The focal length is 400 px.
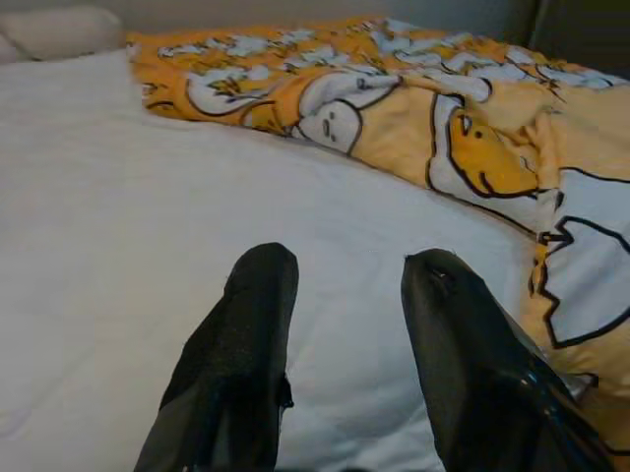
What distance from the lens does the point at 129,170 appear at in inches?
21.49

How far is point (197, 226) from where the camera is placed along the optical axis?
1.455 feet

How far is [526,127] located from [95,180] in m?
0.574

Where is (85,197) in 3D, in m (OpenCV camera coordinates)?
(-0.290, -0.052, 0.495)

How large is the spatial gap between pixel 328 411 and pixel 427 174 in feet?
0.941

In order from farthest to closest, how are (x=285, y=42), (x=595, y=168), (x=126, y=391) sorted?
(x=285, y=42) → (x=595, y=168) → (x=126, y=391)

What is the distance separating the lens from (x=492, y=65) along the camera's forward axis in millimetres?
861

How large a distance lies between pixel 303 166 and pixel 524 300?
0.309 meters

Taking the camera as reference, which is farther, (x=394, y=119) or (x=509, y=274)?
(x=394, y=119)

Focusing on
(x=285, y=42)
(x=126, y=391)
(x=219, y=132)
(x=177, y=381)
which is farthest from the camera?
(x=285, y=42)

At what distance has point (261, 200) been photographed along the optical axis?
0.481m

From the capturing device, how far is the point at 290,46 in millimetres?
1030

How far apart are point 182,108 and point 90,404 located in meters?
0.517

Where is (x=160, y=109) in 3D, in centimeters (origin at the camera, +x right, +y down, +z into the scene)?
(-27.9, -22.7, 70.5)

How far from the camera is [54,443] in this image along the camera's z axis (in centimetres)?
27.9

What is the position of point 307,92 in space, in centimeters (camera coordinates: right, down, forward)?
(-1.7, -20.5, 56.4)

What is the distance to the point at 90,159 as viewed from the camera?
57.6 centimetres

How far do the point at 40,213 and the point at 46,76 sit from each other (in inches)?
24.73

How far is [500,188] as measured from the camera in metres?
0.423

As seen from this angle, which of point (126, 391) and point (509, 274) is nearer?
point (126, 391)

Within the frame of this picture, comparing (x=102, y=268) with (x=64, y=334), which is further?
(x=102, y=268)

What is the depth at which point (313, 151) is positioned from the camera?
0.566m

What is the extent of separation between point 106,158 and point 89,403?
0.394 metres
